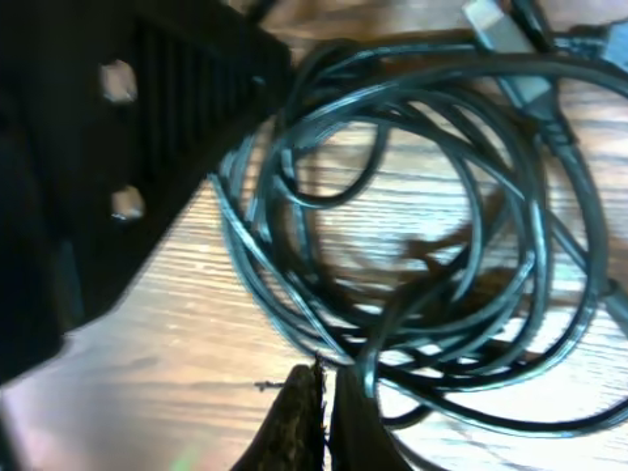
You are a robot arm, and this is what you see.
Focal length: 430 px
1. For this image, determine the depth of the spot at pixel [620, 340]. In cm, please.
about 14.1 centimetres
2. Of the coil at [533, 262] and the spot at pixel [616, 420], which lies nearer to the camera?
the coil at [533, 262]
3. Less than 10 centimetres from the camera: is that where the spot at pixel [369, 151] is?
no
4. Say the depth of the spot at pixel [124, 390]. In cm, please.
about 28.5 centimetres
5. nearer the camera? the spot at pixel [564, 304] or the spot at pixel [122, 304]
the spot at pixel [564, 304]
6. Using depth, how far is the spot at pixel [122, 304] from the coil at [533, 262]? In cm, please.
about 20.7 centimetres
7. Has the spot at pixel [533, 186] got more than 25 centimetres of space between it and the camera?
no
